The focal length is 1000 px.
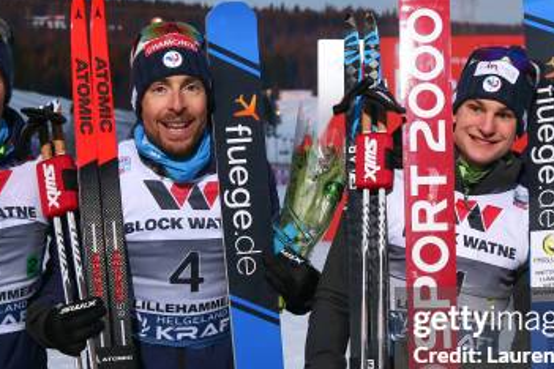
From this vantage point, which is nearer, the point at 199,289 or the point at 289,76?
the point at 199,289

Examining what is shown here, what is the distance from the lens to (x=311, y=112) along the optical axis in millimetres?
3755

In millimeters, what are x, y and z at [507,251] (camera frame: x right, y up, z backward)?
(774, -225, -3320)

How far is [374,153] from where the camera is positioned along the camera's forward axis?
3178 millimetres

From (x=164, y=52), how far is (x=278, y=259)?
2.65 feet

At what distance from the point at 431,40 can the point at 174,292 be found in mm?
1211

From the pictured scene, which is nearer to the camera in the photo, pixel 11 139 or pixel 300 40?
pixel 11 139

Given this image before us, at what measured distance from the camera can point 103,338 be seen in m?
3.34

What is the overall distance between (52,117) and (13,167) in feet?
0.73

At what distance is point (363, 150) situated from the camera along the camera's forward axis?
318cm

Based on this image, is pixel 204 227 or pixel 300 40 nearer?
pixel 204 227

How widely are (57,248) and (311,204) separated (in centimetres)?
88

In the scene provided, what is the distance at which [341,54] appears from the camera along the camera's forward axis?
3.77m

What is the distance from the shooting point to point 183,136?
136 inches

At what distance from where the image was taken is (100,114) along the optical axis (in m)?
3.50

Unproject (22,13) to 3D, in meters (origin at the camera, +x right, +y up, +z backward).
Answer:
(-9.26, 6.23, -37.11)

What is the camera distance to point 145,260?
3.41 m

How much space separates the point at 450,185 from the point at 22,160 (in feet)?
4.68

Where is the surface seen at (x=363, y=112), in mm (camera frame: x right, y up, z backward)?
(284, 234, -3273)

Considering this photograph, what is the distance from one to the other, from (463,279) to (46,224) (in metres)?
1.41

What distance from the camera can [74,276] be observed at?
10.9 feet
